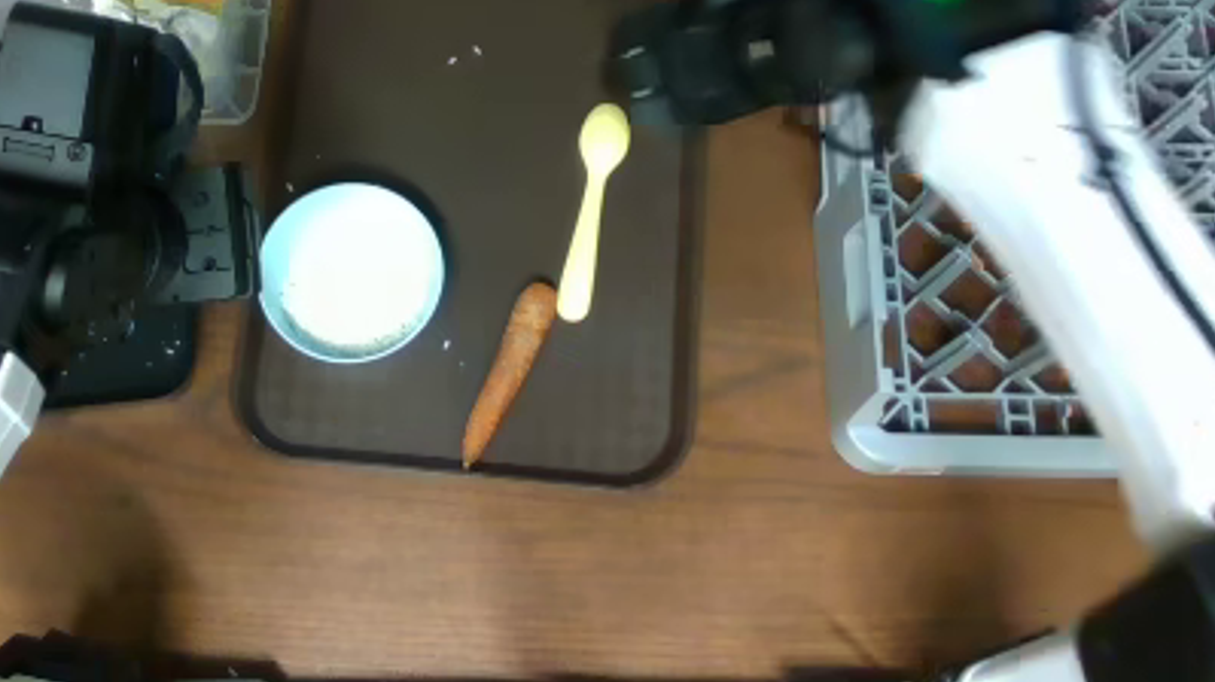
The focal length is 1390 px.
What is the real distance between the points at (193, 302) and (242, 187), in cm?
6.2
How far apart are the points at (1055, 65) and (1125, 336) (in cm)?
10.4
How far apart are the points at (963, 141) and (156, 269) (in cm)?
34.2
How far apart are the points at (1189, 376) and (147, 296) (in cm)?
43.1
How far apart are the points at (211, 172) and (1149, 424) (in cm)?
39.9
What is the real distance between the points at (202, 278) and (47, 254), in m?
0.173
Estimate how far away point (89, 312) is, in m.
0.518
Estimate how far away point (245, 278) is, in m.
0.666
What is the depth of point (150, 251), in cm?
60.9
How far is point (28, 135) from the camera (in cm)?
53.2
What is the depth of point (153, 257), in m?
0.614
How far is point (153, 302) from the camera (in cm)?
65.3
